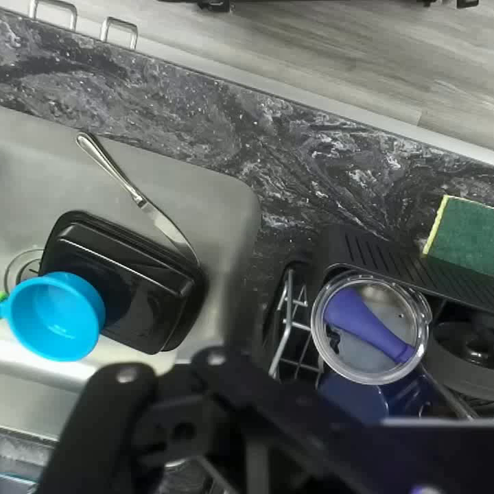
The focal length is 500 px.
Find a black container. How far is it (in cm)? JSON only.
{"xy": [132, 284], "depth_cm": 65.0}
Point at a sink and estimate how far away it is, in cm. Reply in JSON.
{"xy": [22, 178], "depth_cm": 64.6}
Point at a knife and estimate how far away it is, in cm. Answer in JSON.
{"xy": [125, 183], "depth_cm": 64.2}
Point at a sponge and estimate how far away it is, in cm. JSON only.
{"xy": [474, 236], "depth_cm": 52.0}
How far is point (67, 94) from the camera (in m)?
0.476
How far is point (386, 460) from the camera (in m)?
0.076
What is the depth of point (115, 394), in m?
0.101
